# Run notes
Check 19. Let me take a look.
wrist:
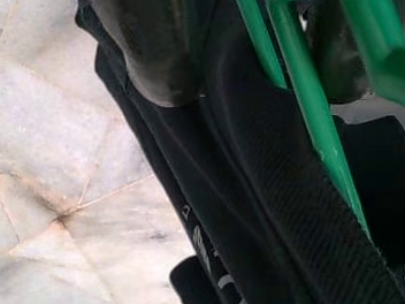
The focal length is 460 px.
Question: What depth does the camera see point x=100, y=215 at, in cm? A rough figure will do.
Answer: 96

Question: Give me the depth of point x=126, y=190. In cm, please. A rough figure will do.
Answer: 94

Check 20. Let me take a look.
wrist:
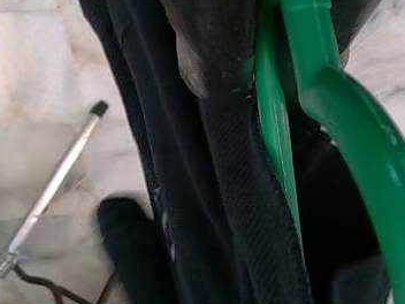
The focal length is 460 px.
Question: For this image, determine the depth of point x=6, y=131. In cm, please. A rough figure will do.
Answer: 102

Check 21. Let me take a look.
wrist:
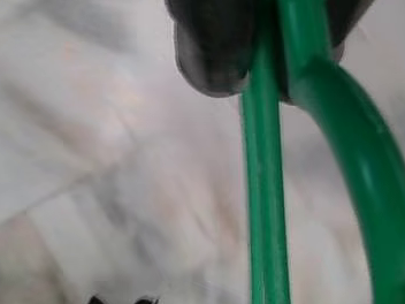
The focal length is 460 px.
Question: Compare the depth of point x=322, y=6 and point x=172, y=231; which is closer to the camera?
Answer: point x=322, y=6

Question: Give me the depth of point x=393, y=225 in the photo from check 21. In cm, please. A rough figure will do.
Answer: 6

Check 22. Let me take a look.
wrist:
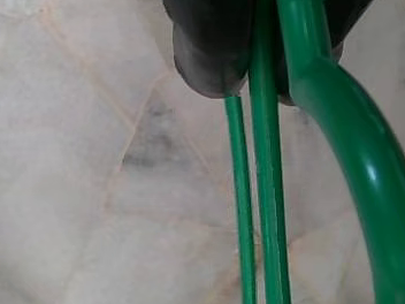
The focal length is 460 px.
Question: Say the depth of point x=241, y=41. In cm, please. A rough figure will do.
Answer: 7

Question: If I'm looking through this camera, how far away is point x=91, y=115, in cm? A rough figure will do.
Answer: 64

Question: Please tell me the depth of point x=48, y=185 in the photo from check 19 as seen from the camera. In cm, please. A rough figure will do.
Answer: 90

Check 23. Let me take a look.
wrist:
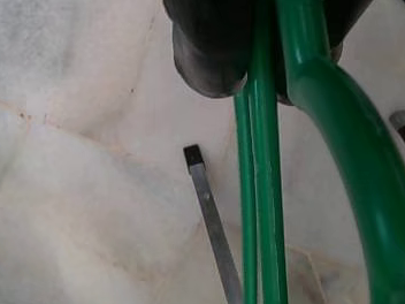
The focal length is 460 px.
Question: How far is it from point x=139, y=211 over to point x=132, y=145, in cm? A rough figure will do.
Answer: 9

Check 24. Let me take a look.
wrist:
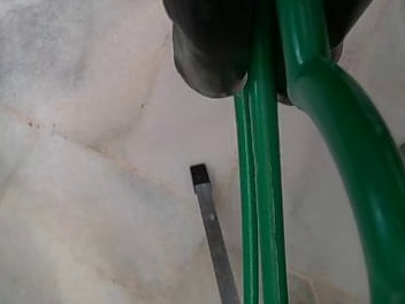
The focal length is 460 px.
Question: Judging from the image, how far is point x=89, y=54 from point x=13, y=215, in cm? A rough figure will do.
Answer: 24

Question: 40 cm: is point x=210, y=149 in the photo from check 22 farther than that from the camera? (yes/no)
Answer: Yes

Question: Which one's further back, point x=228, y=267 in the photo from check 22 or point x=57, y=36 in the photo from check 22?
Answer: point x=228, y=267 in the photo from check 22

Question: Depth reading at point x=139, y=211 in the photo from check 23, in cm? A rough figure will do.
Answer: 64

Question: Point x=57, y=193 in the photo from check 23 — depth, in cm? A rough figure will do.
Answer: 63

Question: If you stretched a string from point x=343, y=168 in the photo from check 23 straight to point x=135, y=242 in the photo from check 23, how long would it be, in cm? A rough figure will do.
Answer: 60

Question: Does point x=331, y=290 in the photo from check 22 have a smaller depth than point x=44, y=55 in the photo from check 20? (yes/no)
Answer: Yes

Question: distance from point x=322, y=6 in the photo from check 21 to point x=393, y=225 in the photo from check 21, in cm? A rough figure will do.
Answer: 3

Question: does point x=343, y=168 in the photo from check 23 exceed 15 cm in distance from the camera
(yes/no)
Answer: No

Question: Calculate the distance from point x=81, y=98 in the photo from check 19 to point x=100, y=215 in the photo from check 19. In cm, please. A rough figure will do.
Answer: 27

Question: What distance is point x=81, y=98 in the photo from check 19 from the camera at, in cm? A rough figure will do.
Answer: 82

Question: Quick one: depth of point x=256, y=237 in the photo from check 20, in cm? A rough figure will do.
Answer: 8

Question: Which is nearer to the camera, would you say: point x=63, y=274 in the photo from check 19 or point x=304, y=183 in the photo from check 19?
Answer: point x=304, y=183 in the photo from check 19

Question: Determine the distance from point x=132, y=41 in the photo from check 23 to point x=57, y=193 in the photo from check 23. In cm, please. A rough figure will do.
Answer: 23

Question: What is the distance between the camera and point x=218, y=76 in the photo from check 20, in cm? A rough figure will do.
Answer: 7

